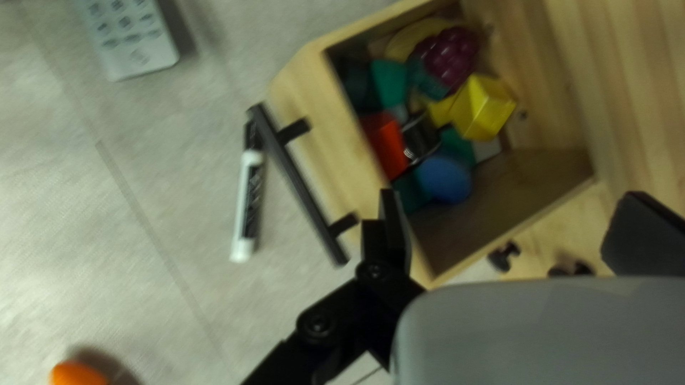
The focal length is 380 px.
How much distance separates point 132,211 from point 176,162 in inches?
2.02

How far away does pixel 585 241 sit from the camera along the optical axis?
11.28 inches

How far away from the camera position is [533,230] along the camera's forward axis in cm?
33.5

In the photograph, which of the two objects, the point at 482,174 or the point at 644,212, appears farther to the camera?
the point at 482,174

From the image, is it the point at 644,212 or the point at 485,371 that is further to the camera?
the point at 644,212

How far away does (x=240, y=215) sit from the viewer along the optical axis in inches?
12.49

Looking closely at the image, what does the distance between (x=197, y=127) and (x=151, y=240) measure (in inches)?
3.90

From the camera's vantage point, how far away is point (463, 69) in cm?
29.8

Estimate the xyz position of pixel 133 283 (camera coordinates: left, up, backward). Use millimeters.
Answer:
(169, -73, -308)

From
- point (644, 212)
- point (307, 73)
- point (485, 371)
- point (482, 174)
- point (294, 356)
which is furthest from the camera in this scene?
point (482, 174)

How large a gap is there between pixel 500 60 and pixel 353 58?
0.402 ft

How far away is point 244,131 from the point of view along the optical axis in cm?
32.2

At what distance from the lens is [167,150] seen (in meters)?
0.30

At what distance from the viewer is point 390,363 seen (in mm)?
105

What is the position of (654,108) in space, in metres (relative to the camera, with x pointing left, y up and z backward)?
(-0.203, 0.056, -0.248)

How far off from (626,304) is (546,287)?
1.4 centimetres

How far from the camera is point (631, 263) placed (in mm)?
136

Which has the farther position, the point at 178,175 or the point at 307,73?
the point at 178,175

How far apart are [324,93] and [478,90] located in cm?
16.4

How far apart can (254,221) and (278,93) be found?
0.11 m

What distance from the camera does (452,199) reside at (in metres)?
0.31

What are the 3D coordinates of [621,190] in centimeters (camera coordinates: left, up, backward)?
(-18.1, 0.3, -24.9)

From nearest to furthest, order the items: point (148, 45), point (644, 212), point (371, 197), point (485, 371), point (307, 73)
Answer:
point (485, 371) < point (644, 212) < point (307, 73) < point (371, 197) < point (148, 45)
